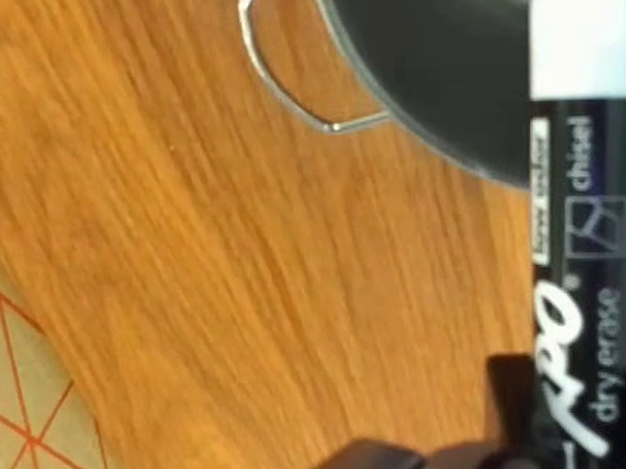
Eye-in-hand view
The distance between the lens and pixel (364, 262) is 12.0 inches.
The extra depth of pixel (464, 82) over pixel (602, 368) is 1.7 inches.
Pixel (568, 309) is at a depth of 6.0 inches.
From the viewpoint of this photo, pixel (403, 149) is 10.9 inches away.
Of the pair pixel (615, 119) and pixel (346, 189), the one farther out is pixel (346, 189).
